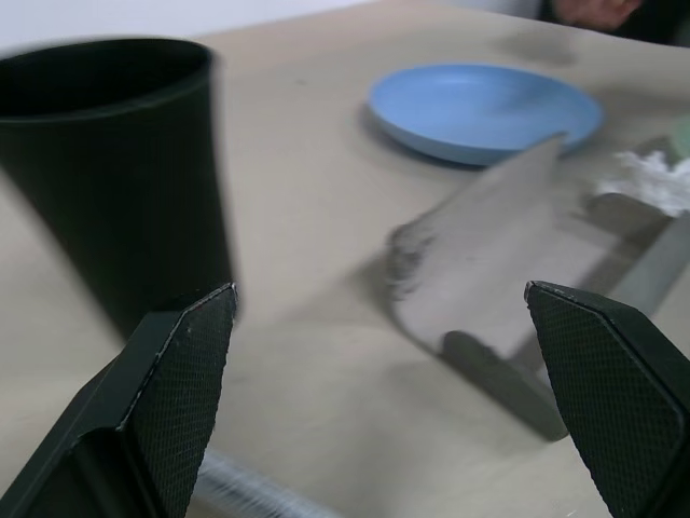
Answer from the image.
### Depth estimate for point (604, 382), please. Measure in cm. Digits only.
7.1

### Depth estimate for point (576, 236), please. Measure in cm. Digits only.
23.7

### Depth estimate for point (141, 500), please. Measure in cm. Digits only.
6.0

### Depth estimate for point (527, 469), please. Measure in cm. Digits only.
14.2

